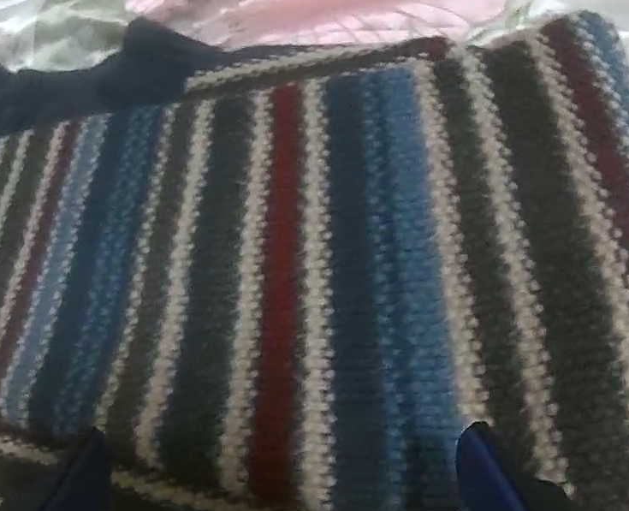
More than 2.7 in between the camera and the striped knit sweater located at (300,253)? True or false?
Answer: true
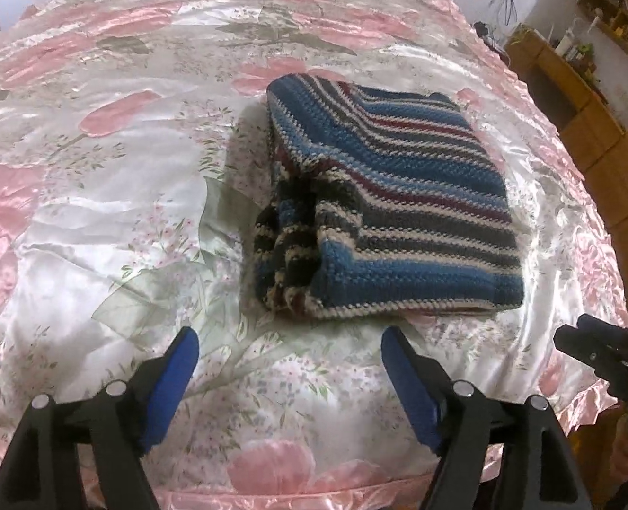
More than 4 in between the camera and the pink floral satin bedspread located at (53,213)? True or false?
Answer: true
